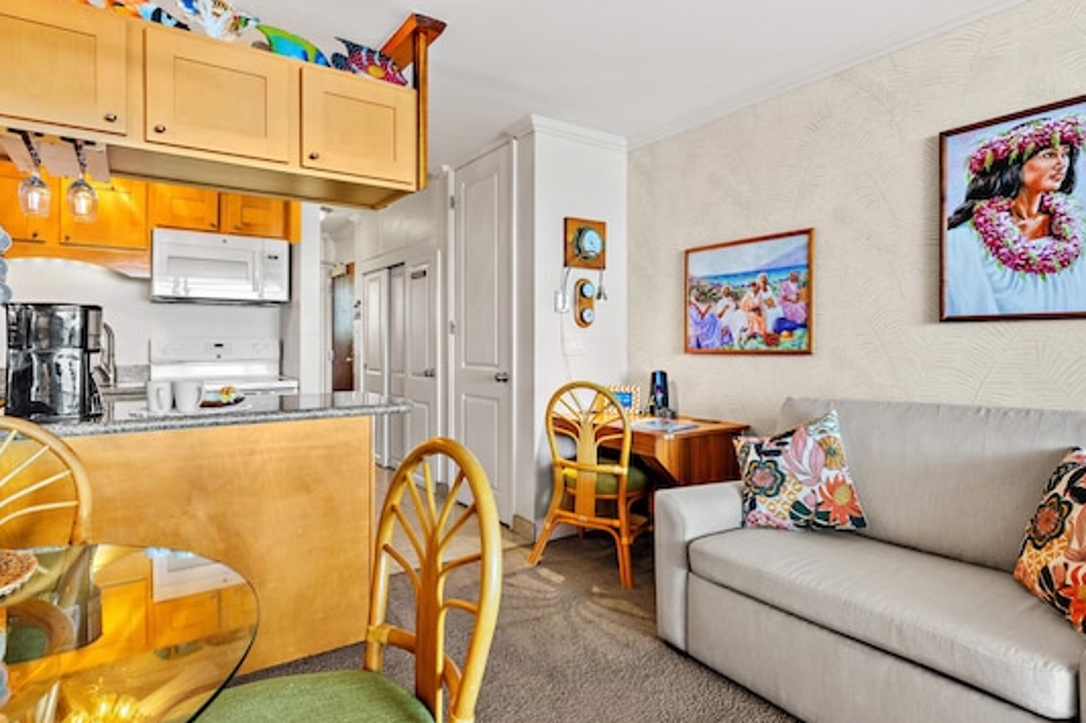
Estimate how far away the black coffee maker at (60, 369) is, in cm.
176.8
